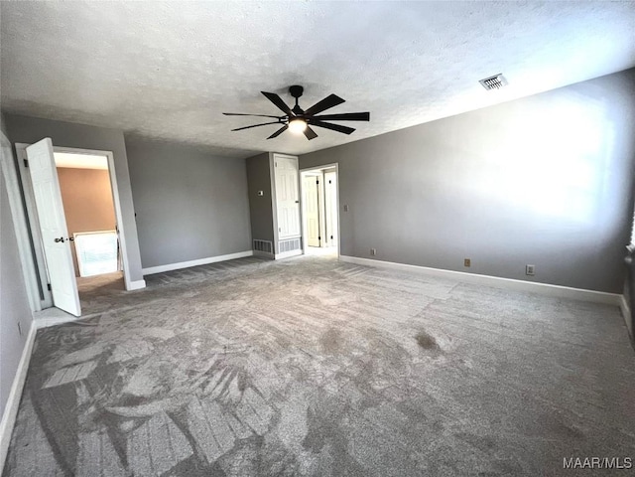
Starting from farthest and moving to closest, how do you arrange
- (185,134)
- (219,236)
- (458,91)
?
1. (219,236)
2. (185,134)
3. (458,91)

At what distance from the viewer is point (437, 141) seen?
4145mm

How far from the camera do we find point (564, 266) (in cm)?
325

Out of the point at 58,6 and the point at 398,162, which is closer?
the point at 58,6

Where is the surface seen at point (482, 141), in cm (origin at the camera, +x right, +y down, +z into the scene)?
(239, -140, 371)

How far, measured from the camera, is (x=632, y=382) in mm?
1792

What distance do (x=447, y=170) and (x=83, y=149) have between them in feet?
18.0

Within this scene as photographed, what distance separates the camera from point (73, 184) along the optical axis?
6.49 metres

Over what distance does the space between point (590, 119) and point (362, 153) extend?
3.17 meters

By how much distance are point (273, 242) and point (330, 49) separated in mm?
4654

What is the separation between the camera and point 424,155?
14.2ft

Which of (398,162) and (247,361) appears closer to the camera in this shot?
(247,361)

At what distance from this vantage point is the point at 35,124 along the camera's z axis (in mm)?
3373

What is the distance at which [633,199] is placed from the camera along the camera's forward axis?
279 centimetres

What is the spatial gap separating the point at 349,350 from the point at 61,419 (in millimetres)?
2032

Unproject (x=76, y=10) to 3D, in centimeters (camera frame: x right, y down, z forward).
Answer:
(-152, -144, 162)

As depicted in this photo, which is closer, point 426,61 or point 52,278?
point 426,61

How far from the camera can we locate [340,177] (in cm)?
560

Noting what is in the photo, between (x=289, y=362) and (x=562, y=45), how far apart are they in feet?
11.8

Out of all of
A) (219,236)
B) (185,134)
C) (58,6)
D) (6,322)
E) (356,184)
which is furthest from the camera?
(219,236)

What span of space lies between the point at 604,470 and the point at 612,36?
3.11m

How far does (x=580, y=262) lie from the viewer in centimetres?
314

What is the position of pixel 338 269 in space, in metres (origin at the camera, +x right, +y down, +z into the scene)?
(0.42, 0.62, 5.09)
